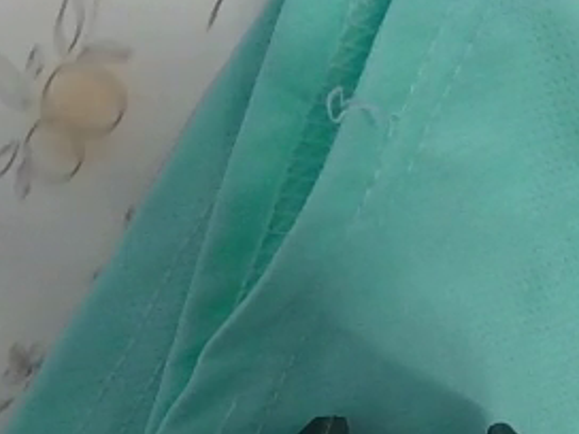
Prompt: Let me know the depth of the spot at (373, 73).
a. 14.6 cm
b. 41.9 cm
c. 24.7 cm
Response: a. 14.6 cm

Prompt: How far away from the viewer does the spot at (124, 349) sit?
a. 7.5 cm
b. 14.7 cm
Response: b. 14.7 cm

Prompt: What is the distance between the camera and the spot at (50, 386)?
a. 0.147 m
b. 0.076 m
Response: a. 0.147 m

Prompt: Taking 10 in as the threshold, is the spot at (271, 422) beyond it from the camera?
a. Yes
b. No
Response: b. No

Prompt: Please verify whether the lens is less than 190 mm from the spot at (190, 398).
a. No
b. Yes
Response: b. Yes

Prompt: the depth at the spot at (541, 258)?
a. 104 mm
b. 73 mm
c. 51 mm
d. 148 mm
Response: d. 148 mm

